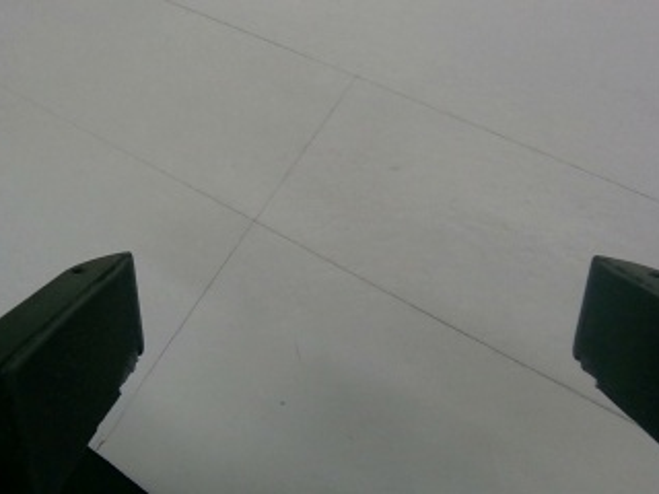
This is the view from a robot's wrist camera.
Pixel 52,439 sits 0.060m from the camera.
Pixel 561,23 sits 0.235m from the camera.
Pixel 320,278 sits 0.187m from the camera.
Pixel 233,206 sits 0.201m from the camera.
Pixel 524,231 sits 0.191m from the camera.
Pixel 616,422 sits 0.162m from the camera.
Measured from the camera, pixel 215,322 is 0.181m away.
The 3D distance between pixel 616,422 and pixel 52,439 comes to 0.178m.
